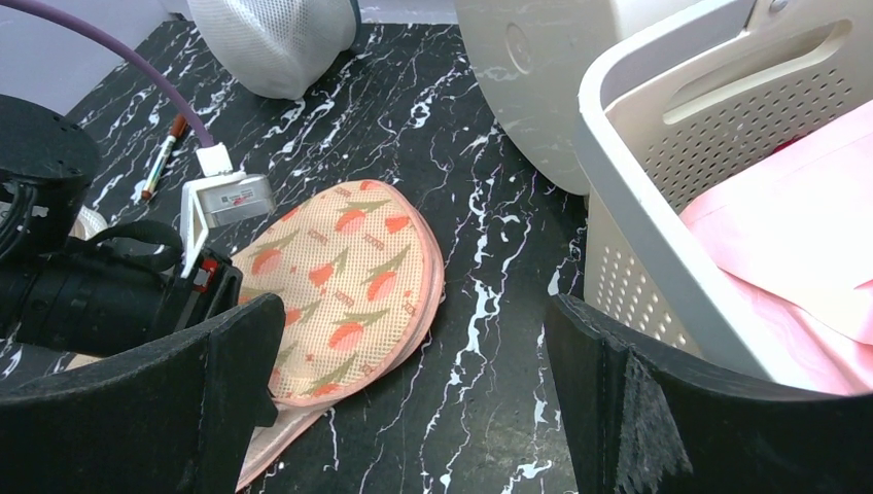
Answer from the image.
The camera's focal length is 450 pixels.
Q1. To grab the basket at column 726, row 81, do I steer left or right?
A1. right

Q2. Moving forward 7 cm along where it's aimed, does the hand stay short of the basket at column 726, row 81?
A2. yes

